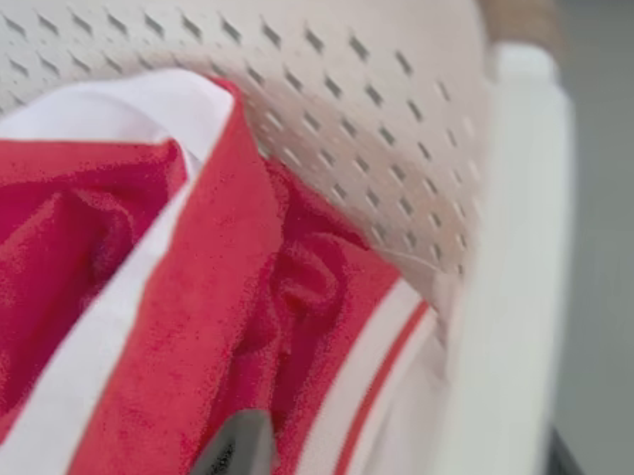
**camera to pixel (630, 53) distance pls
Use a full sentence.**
Pixel (630, 53) lies at roughly 27.9 centimetres from the camera.

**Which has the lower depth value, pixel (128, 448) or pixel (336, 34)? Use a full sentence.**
Weighing pixel (128, 448) against pixel (336, 34) for camera distance, the nearer is pixel (128, 448).

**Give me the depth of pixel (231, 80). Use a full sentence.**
From where the picture was taken, pixel (231, 80) is about 19.8 centimetres away.

